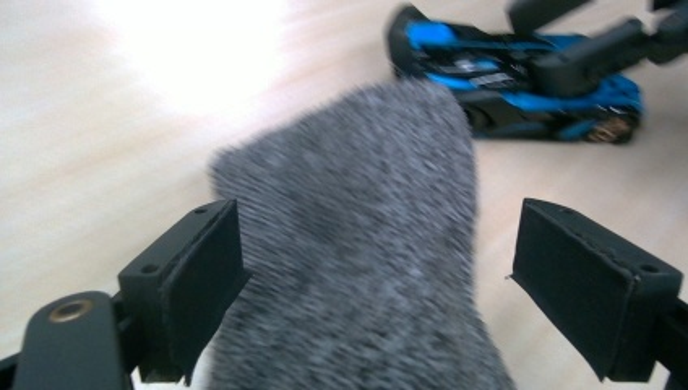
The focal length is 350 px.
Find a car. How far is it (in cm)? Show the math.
Position in the image: (471, 60)
Opposite edges: (503, 137), (521, 36)
Size in pixels = √((521 - 503)² + (137 - 36)²) = 103 px
Actual size ≈ 5.6 cm
Distance from the camera = focal length · actual size / size in pixels = 350 · 5.6 / 103 = 19.0 cm
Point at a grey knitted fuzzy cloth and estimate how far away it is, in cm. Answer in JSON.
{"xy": [352, 317], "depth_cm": 10.0}
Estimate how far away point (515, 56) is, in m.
0.18
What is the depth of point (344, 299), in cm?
10.4
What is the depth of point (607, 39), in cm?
14.9
